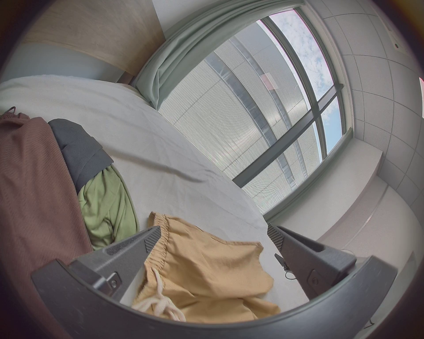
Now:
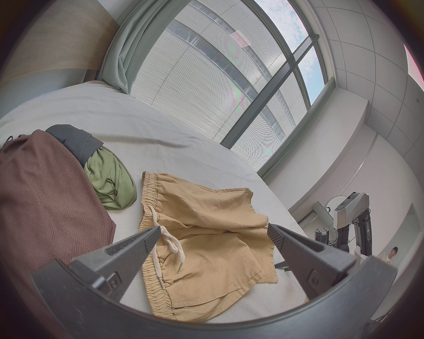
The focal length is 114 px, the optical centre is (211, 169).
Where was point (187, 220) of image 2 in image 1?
[197, 289]
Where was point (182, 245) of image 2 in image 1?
[185, 314]
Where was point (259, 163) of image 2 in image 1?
[267, 207]
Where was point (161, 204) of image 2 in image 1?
[168, 267]
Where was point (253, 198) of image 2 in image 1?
[262, 253]
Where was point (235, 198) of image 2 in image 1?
[246, 255]
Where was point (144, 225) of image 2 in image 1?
[145, 294]
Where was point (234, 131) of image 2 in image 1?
[249, 171]
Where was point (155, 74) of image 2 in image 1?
[186, 98]
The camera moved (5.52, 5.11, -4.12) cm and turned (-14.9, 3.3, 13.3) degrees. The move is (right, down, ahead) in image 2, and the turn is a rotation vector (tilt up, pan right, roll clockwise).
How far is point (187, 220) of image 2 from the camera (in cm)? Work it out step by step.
Match in image 1: (197, 289)
Lens distortion: too large to triangulate
Depth by eye ≈ 20.8 cm
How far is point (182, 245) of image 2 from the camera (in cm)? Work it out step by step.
Match in image 1: (185, 314)
Lens distortion: too large to triangulate
Depth by eye ≈ 18.8 cm
